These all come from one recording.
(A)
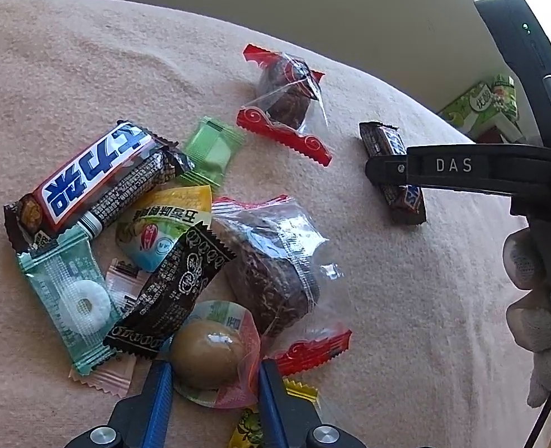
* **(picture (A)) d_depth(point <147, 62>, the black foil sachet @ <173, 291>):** 66 millimetres.
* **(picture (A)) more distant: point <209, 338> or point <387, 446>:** Point <387, 446>.
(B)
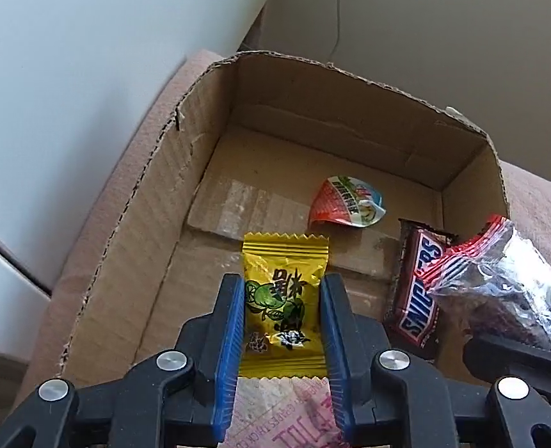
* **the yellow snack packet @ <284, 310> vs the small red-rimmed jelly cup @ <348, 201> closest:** The yellow snack packet.
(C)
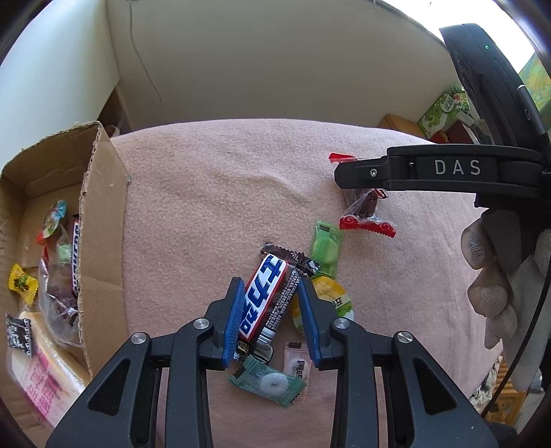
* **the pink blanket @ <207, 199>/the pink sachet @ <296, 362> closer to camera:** The pink sachet.
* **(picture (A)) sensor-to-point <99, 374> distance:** 100 millimetres.
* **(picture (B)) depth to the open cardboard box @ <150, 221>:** 170 millimetres.
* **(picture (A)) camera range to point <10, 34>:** 139 millimetres.
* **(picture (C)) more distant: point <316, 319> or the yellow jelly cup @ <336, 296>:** The yellow jelly cup @ <336, 296>.
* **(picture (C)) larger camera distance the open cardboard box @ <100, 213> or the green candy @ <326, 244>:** The green candy.
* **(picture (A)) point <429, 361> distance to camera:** 191 millimetres.
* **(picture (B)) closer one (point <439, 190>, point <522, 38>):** Point <439, 190>.
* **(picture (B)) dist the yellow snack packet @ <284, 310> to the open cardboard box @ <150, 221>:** 84 millimetres.
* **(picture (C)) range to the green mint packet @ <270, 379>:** 107 millimetres.
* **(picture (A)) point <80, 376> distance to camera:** 95 millimetres.
